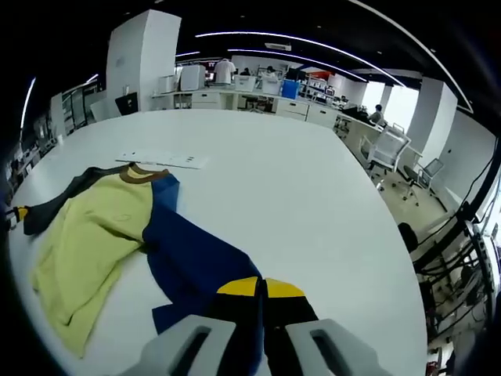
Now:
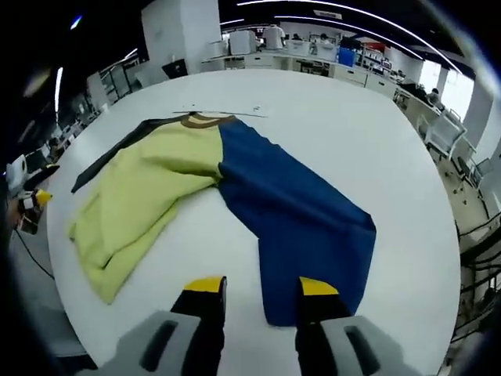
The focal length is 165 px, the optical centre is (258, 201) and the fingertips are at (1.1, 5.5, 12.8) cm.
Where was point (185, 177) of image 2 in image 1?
[119, 240]
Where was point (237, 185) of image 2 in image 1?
[159, 253]
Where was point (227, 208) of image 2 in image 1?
[152, 276]
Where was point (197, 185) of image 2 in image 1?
[128, 249]
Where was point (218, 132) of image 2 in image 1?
[151, 190]
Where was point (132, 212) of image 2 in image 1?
[81, 271]
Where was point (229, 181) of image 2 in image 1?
[153, 248]
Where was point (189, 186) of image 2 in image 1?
[123, 250]
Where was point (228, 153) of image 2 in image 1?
[155, 216]
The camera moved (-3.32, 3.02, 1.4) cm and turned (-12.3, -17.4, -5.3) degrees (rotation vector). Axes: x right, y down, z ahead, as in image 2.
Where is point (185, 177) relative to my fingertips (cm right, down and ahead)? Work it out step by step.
Match in image 1: (119, 240)
Lens distortion: too large to triangulate
Estimated depth ≈ 21.2 cm
Right of the camera ≈ -10.2 cm
Down from the camera ≈ -3.3 cm
Offset = (right, down, depth) - fingertips = (-10.2, -3.3, 21.2) - (1.1, 5.5, 12.8) = (-11.3, -8.8, 8.4) cm
Would closing now pinch that exact spot? no
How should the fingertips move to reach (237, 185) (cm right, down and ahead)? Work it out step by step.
Match in image 1: (159, 253)
Lens distortion: too large to triangulate
Estimated depth ≈ 18.4 cm
Right of the camera = (x - centre x) × depth / focal length = (237 - 258) × 18.4 / 165 = -2.3 cm
Down from the camera = (y - centre y) × depth / focal length = (185 - 201) × 18.4 / 165 = -1.8 cm
Offset = (right, down, depth) - fingertips = (-2.3, -1.8, 18.4) - (1.1, 5.5, 12.8) = (-3.4, -7.3, 5.6) cm
Would closing now pinch that exact spot? no
